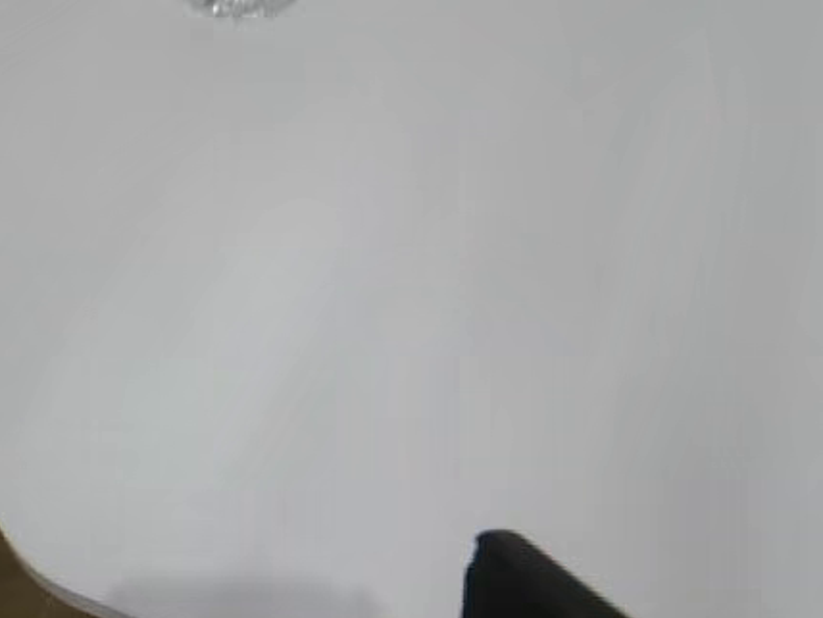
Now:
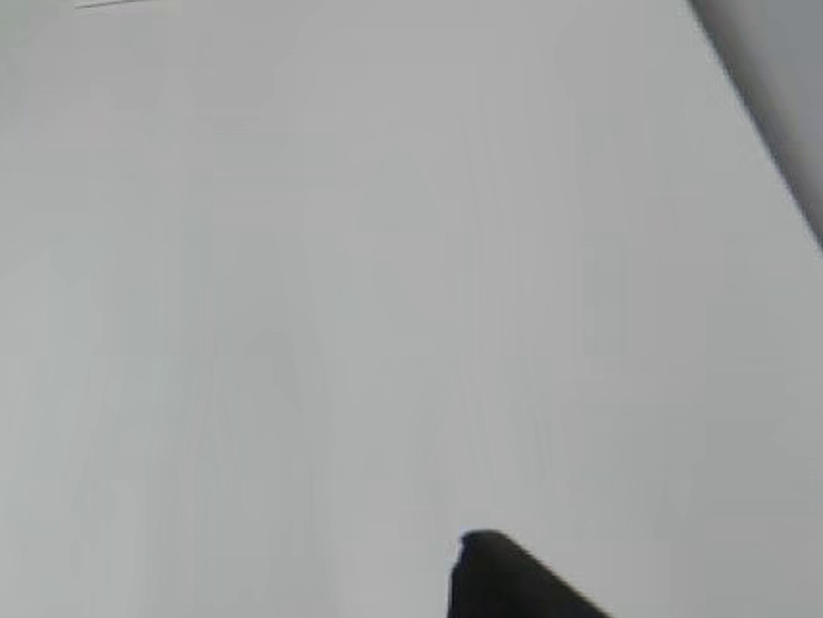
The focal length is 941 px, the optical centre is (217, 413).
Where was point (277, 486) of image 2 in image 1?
[551, 394]
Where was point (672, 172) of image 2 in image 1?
out of view
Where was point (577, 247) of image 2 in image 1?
out of view
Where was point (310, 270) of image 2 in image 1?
[662, 181]
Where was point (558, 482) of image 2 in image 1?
out of view
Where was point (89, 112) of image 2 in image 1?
out of view
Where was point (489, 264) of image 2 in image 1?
out of view
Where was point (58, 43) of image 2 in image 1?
out of view
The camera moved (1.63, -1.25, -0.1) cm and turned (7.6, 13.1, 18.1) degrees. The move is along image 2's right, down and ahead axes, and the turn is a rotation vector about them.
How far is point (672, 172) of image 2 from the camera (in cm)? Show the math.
Match in image 1: out of view, so can't triangulate
Depth by eye ≈ 44.8 cm
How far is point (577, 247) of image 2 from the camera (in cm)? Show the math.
Match in image 1: out of view, so can't triangulate
Depth by eye ≈ 41.8 cm
